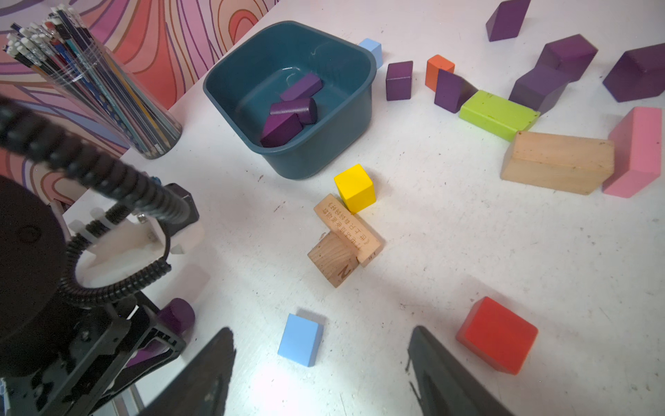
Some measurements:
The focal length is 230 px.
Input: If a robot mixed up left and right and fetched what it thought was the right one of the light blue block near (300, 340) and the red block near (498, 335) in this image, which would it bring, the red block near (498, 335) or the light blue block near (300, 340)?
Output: The light blue block.
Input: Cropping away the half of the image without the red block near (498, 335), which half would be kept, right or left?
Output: Right.
